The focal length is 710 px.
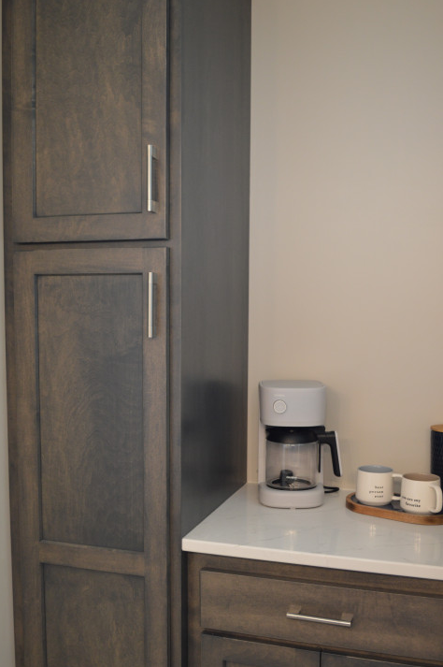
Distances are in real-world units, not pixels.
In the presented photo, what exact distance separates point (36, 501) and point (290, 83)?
139cm

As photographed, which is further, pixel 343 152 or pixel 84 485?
pixel 343 152

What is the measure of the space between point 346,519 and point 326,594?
11.3 inches

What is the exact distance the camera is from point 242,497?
79.7 inches

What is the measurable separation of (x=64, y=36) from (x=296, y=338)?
3.40 feet

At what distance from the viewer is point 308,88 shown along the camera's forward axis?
6.97 ft

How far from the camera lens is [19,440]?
1.74m

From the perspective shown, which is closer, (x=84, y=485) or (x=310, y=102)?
(x=84, y=485)

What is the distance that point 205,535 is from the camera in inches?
65.5

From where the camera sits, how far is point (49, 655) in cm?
174

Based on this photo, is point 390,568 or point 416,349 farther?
point 416,349

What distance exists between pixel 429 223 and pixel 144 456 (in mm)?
1045

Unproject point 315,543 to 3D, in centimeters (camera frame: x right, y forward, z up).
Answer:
(22, 162, -48)

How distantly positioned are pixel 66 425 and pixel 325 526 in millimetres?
690

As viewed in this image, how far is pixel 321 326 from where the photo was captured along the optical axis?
83.7 inches

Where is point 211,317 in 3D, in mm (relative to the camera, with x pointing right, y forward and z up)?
(-26, 1841, 41)

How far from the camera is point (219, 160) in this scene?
1.89 metres

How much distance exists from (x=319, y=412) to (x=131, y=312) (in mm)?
612

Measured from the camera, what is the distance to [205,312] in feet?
5.87

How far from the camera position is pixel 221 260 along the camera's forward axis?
192 centimetres

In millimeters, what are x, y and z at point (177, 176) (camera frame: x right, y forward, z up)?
(-101, 1620, 355)
